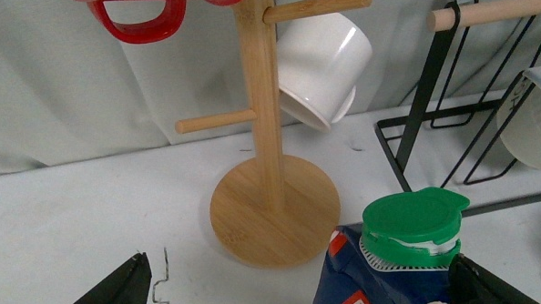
Does the small white cup at (324, 51) lie on the left-hand or right-hand side of the gripper?
right
In the gripper frame, what's the up/down move from the current aim to the small white cup at (324, 51)? A rough figure will do.
0.02 meters up
The distance from the gripper fingertips to the green cap is what? A rough figure will do.
0.05 meters
How much does the wrist need to advance for the fingertips to be even with the small white cup at (324, 51)? A rough figure will do.
0.18 meters
